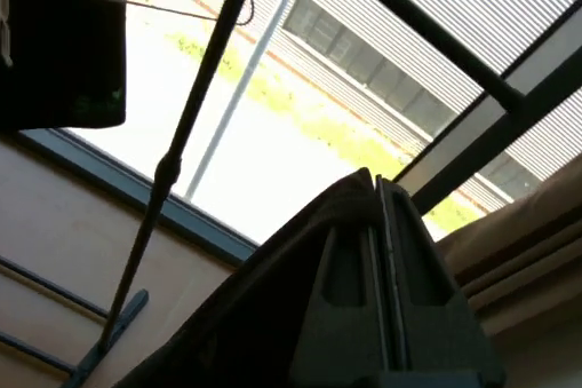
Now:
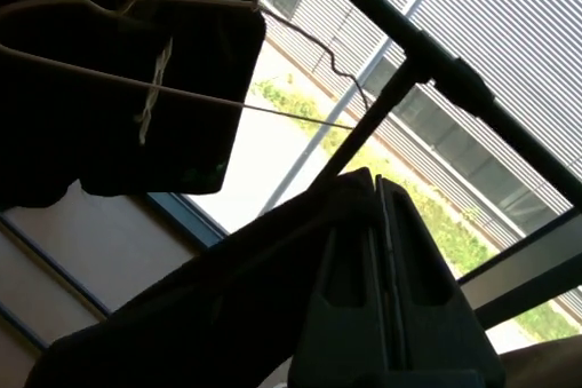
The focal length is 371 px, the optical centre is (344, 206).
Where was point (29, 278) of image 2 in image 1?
out of view
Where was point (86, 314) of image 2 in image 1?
out of view
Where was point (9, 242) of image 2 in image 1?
out of view
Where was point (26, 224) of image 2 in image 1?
out of view
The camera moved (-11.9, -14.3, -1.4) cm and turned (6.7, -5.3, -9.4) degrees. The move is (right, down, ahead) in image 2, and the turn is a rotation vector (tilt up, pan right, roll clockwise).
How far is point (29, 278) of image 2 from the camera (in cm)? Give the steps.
Same point in image 1: out of view, so can't triangulate
Depth by eye: about 102.5 cm
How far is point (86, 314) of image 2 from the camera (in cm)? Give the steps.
Same point in image 1: out of view, so can't triangulate
Depth by eye: about 105.3 cm
